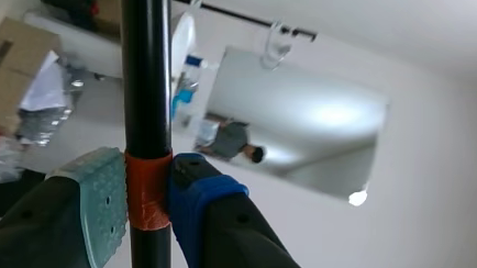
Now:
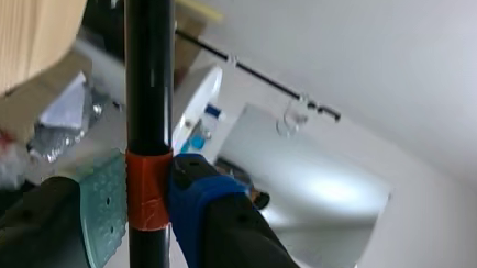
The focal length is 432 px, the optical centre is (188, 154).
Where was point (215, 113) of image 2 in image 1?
[196, 62]
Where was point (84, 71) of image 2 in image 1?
[54, 50]
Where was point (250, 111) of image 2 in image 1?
[230, 53]
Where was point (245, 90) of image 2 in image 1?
[221, 33]
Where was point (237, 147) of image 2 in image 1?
[227, 94]
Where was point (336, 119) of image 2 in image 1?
[313, 38]
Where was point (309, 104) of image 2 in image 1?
[282, 30]
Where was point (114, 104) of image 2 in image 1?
[96, 76]
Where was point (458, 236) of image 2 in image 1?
[463, 133]
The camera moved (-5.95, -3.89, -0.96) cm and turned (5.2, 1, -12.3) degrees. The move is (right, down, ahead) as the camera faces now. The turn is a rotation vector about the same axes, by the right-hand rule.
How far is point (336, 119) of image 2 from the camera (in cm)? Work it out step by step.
Same point in image 1: (313, 38)
Lens distortion: small
Without the rotation = (313, 38) rotated by (-5.2, -1, 12.3) degrees = (320, 107)
Parallax in x = 320 - 336 = -16 px
Pixels from centre = 320 - 188 = 132 px
Depth = (focal length × move right - pixels from centre × move ahead) / parallax = (432 × (-5.95) - 132 × (-0.96)) / (-16) = (-2570.4 - (-126.72)) / (-16) = -2443.68 / (-16) = 152.7 cm
